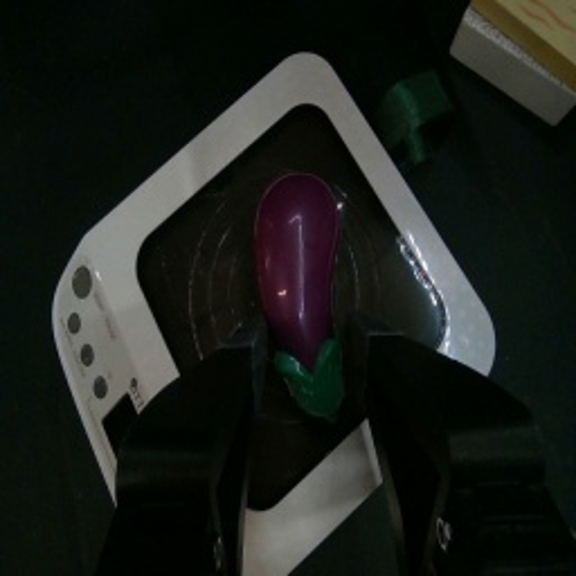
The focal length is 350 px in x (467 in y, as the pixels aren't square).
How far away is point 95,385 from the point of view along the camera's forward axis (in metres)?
0.179

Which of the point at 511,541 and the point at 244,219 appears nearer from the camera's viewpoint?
the point at 511,541

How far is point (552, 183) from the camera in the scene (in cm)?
21.0

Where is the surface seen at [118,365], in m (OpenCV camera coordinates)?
(-0.086, 0.030, 0.176)

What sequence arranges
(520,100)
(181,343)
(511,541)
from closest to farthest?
(511,541) → (181,343) → (520,100)

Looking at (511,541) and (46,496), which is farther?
(46,496)

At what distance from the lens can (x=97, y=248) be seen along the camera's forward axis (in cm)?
18.3

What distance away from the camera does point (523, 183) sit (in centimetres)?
21.1

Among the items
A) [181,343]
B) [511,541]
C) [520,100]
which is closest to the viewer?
[511,541]

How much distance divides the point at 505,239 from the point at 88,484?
25.9cm

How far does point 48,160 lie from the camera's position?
9.22 inches

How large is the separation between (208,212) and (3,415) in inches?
5.95

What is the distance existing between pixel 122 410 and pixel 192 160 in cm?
10.2

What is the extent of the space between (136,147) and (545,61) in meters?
0.249

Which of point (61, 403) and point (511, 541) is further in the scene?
point (61, 403)

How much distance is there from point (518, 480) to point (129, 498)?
0.258ft

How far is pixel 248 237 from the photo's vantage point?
7.28 inches

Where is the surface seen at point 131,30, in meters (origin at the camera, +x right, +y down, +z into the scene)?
(-0.113, -0.137, 0.250)

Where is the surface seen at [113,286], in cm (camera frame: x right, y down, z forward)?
(-9.0, 0.0, 17.9)

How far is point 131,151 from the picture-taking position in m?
0.231

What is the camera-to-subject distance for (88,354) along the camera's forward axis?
0.594 ft

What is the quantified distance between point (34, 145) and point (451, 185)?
273mm

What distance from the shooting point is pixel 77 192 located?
0.228m
